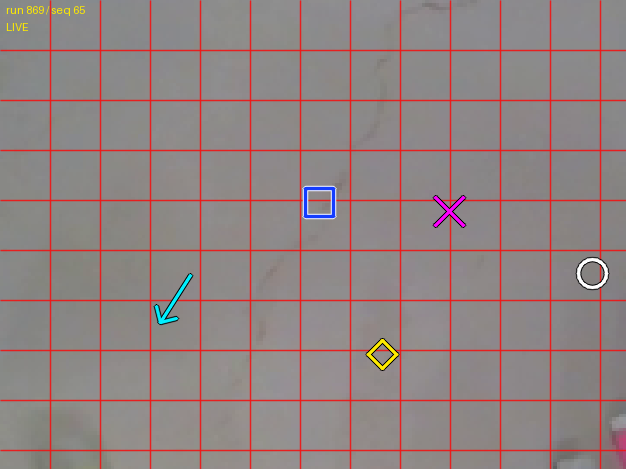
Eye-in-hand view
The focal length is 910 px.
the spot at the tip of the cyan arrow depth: 271mm
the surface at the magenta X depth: 335mm
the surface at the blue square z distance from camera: 311mm
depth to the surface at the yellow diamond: 300mm
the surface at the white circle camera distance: 357mm
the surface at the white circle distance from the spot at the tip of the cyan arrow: 178mm
